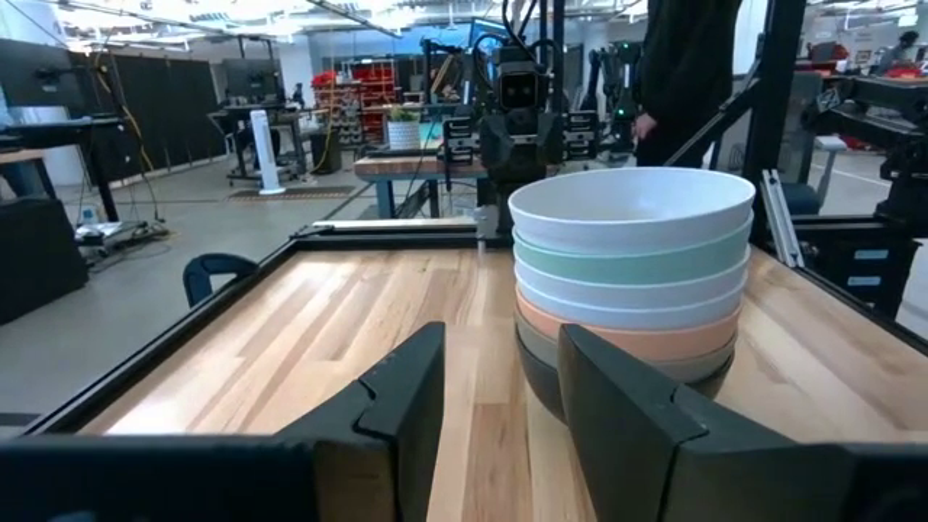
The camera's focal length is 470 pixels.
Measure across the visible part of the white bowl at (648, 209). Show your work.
True size ≈ 12.9 cm
Opposite edges: (512, 216), (750, 206)
Apparent size = √((750 − 512)² + (216 − 206)²) = 238 px
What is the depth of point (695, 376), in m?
0.27
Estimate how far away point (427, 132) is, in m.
2.14
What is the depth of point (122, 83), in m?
4.08
